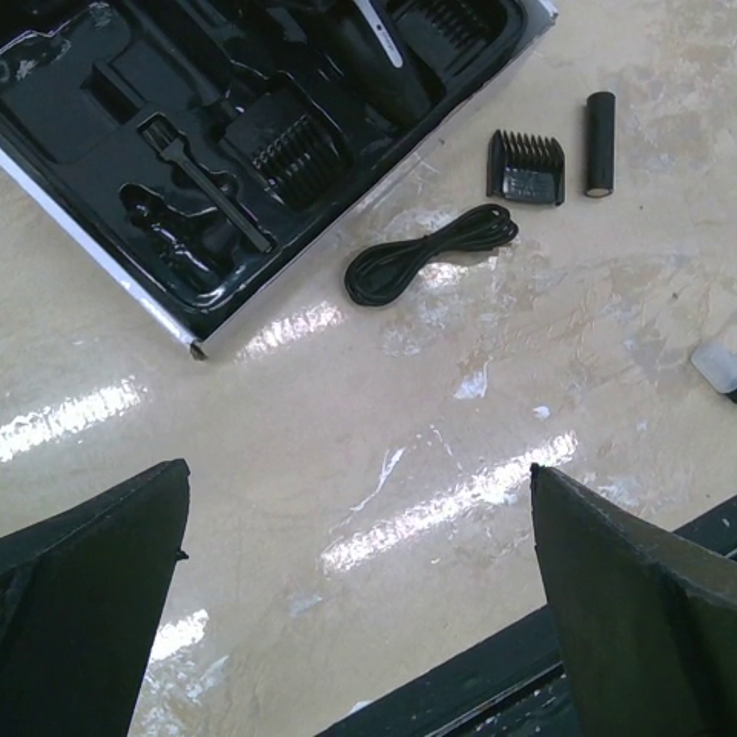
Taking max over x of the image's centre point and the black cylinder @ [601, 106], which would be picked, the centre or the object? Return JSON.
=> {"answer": "the object"}
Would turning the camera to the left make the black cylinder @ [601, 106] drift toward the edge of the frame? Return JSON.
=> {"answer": "yes"}
